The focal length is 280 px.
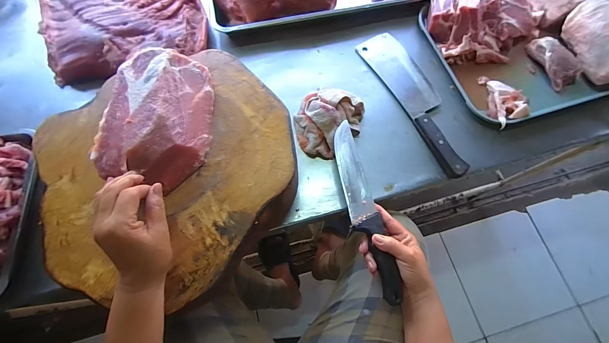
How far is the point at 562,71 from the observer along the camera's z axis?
1.849 ft

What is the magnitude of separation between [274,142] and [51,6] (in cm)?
63.3

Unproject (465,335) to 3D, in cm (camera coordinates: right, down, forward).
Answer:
(62.4, 63.5, 106.6)

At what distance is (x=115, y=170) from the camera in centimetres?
36.4

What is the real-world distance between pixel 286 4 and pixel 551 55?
1.866ft

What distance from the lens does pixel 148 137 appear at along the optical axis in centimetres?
37.4

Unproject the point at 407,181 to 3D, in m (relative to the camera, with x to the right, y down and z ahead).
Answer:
(0.197, 0.020, 0.524)

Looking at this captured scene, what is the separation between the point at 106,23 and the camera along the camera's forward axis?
588 millimetres

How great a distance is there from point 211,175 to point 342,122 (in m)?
0.259

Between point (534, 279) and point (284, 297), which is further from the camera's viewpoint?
point (534, 279)

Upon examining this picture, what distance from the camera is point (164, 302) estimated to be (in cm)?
36.1

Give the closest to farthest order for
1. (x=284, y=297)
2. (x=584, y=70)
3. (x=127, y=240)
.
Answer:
(x=127, y=240) < (x=584, y=70) < (x=284, y=297)

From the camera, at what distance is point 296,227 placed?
124.7 cm

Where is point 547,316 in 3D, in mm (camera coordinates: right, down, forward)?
(945, 564, 1070)

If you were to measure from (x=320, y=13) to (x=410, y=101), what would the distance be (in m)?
0.294

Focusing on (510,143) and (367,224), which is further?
(510,143)

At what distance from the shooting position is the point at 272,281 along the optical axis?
77.8 cm

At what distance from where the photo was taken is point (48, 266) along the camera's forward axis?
381 millimetres

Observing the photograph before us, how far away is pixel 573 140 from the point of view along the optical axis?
22.00 inches

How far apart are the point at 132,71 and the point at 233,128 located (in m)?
0.166

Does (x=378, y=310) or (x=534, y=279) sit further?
(x=534, y=279)

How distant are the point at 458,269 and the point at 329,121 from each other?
1052 millimetres

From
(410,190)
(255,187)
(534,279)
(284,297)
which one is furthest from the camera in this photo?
(534,279)
